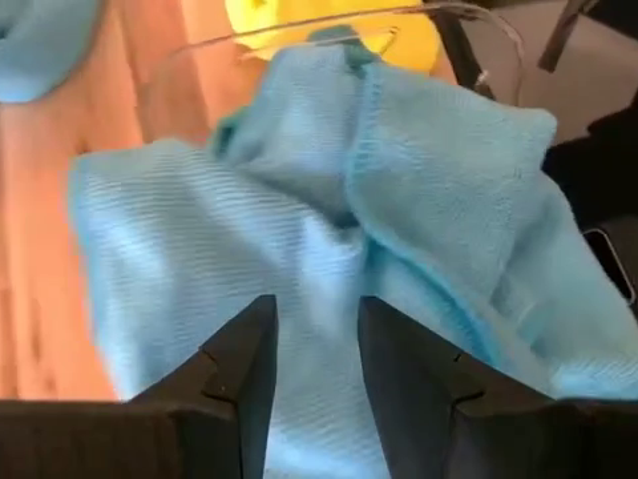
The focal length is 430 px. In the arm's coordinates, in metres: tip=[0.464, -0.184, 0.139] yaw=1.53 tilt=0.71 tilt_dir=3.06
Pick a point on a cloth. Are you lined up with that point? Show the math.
Cloth: at (367, 188)
Where the gripper would land if lowered straight down: (316, 329)
Gap right in the picture ≈ 0.015 m
Gap up in the picture ≈ 0.042 m
Picture right, in the arm's axes = (cos(yaw), sin(yaw)) = (cos(1.53), sin(1.53)) = (0.041, 0.999)
Picture up, in the arm's axes = (-sin(yaw), cos(yaw)) = (-0.999, 0.041)
Move = gap right × picture right + gap up × picture up = 0.015 × (0.041, 0.999) + 0.042 × (-0.999, 0.041) = (-0.041, 0.017) m
Goal = tip + move = (0.464, -0.184) + (-0.041, 0.017) = (0.423, -0.167) m
Distance to move = √((-0.041)² + 0.017²) = 0.044 m
Lined up (within 0.02 m)? 0.044 ≥ 0.02, so no
